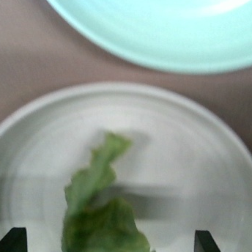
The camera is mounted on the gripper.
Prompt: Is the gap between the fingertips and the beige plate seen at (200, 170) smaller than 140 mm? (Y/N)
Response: Y

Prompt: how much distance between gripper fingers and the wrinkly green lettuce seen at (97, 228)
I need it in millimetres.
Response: roughly 12 mm

